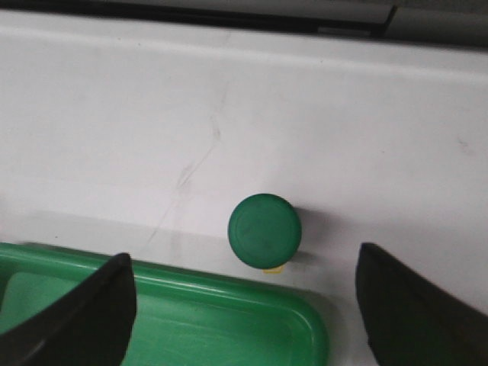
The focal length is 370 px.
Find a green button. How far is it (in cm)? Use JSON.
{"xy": [264, 226], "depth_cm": 19.6}
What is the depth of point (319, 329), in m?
0.231
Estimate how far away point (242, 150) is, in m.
0.285
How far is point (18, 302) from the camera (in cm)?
27.6
